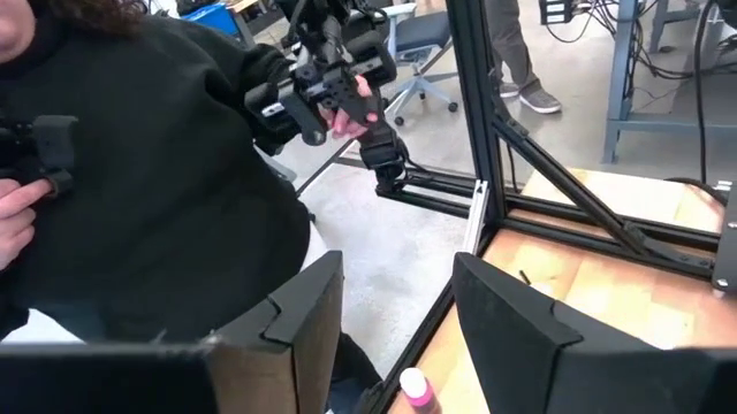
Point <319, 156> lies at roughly 2.79 m from the camera.
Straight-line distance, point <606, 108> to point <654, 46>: 0.43 m.
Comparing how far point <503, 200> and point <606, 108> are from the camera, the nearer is point <503, 200>.
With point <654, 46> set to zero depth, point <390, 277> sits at -0.32 m.
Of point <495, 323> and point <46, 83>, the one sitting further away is point <46, 83>.
